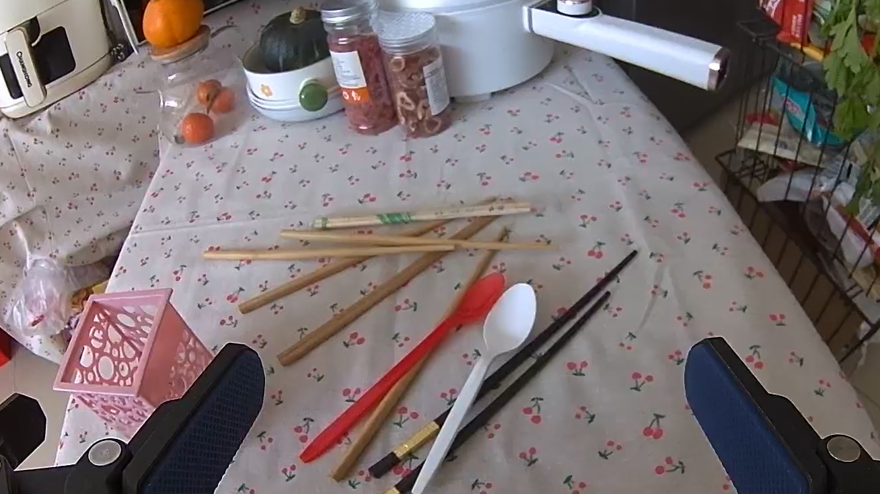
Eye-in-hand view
Prompt: Relative to the dark chopsticks located at (541, 359), is the jar located at (388, 64) farther from or closer to the camera?
Response: farther

Prompt: Is a gripper opening of 8 cm too small to fit around the jar located at (388, 64)? Yes or no?
Response: no

Prompt: Toward the dark chopsticks located at (541, 359): must the wooden chopsticks located at (367, 252) shift left or right in the frame?
Response: right

Prompt: hey, in this photo is the jar located at (388, 64) on the left or right side of the dark chopsticks located at (541, 359)?
Response: left

